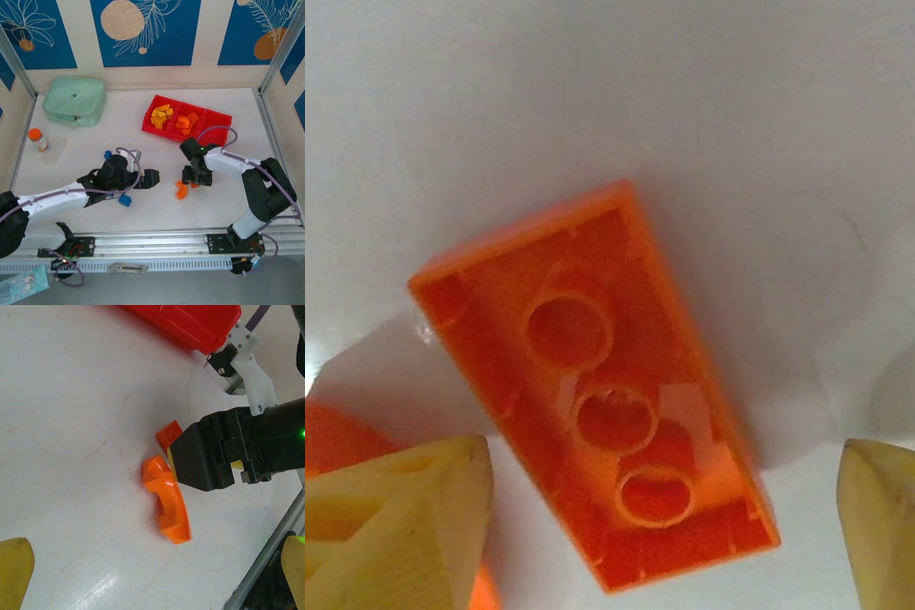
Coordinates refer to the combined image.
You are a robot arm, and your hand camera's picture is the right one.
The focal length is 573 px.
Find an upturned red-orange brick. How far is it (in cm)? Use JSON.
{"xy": [597, 385], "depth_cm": 8.0}
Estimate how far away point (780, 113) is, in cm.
7.9
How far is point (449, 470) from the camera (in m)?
0.079
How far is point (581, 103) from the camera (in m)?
0.079
